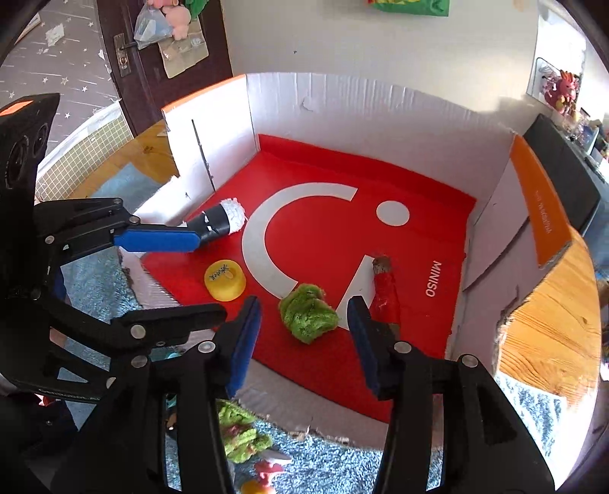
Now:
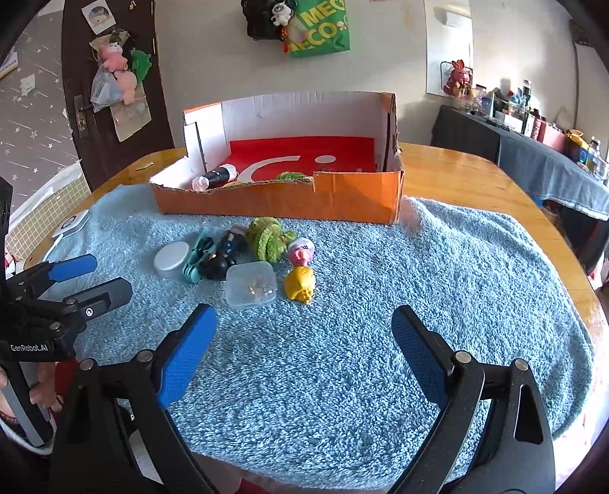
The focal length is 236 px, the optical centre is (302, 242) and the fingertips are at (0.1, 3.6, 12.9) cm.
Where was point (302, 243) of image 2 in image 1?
[275, 459]
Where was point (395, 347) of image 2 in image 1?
out of view
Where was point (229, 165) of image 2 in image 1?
[233, 206]
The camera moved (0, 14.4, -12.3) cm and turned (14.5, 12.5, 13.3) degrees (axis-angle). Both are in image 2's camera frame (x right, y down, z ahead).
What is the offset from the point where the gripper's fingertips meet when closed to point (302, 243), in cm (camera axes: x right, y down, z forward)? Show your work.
Match in image 1: (275, 459)
Lens distortion: too large to triangulate
Depth ≈ 17.8 cm
Right of the camera = (x - centre x) * depth / focal length = (302 - 302) * 17.8 / 236 = 0.0 cm
Down from the camera = (y - centre y) * depth / focal length = (243 - 242) * 17.8 / 236 = 0.1 cm
Offset = (right, down, depth) - fingertips = (0.0, 0.1, 17.8) - (0.1, 3.6, 12.9) = (-0.1, -3.5, 4.9) cm
Between the fingers? no
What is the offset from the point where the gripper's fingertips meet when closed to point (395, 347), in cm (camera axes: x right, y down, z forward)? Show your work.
Match in image 1: out of view, so can't triangulate
Depth ≈ 12.1 cm
Right of the camera ≈ 5.5 cm
Down from the camera ≈ 6.2 cm
Offset = (right, down, depth) - fingertips = (5.5, 6.2, 12.1) - (0.1, 3.6, 12.9) = (5.4, 2.6, -0.8) cm
Between the fingers? no
